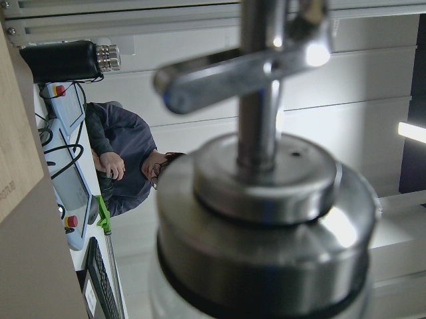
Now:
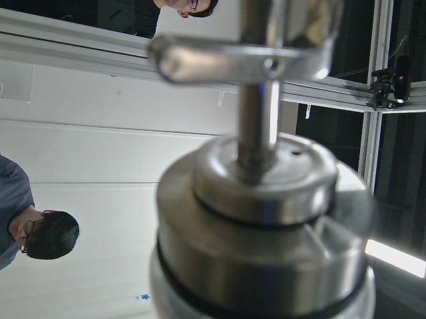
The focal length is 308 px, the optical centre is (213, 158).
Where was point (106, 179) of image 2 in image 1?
[210, 117]
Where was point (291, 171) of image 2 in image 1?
moved
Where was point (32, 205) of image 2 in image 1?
[155, 148]
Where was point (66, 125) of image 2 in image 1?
hidden
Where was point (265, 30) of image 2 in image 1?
moved
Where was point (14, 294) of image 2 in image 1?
[153, 218]
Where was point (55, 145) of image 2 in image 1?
hidden
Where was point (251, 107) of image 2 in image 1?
moved
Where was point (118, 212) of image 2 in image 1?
hidden
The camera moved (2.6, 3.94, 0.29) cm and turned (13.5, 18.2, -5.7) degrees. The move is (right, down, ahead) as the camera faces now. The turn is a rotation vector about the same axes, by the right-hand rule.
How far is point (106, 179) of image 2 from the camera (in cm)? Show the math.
In image 1: (210, 117)
Lens distortion: small
With the camera's turn undone = (210, 117) rotated by (-13.5, -18.2, 5.7) degrees = (109, 185)
Shift in y = 185 − 179 = 6 px, too small to triangulate
Estimated depth ≈ 235.4 cm
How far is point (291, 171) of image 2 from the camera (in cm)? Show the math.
In image 1: it moved, so can't triangulate
Estimated depth ≈ 13.6 cm
